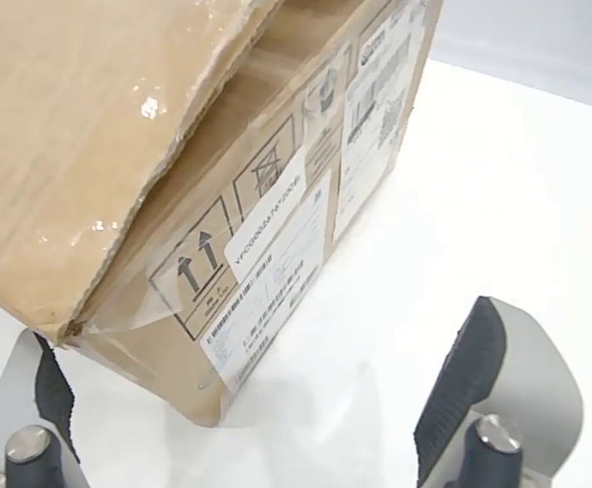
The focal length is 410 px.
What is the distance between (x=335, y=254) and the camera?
0.287m

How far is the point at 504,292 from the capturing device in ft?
0.881

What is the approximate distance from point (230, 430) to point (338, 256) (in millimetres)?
131

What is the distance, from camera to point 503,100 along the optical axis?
1.175 feet

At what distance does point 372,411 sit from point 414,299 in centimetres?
7.6

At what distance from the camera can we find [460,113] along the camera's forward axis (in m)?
0.352

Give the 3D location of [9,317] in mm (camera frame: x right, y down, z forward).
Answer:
(-200, 53, 271)

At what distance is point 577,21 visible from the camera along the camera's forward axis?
1453mm

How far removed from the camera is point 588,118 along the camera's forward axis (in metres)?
0.345

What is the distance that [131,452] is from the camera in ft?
0.741

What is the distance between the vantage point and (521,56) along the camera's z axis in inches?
53.42

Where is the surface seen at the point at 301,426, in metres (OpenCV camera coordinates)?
(0.002, 0.107, 0.231)

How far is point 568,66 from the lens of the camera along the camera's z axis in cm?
132.8

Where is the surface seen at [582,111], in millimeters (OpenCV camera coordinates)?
(234, -107, 350)

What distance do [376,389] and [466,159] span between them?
0.191 meters

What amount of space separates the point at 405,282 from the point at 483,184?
10.3 centimetres

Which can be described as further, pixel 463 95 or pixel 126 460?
pixel 463 95

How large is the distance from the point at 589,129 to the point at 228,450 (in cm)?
36.2

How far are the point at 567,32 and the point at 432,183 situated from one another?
1515 millimetres
